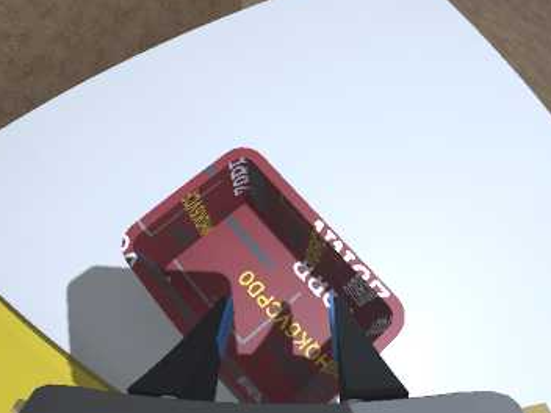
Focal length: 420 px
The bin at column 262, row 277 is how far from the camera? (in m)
0.200 m, roughly.
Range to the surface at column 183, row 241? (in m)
Depth: 0.193 m.
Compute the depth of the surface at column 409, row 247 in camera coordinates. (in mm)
The depth is 208 mm.
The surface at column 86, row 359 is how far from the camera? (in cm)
Close to 18.7 cm.
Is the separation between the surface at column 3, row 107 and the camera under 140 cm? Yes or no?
Yes.
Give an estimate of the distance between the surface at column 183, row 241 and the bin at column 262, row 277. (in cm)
The distance is about 4.1 cm.
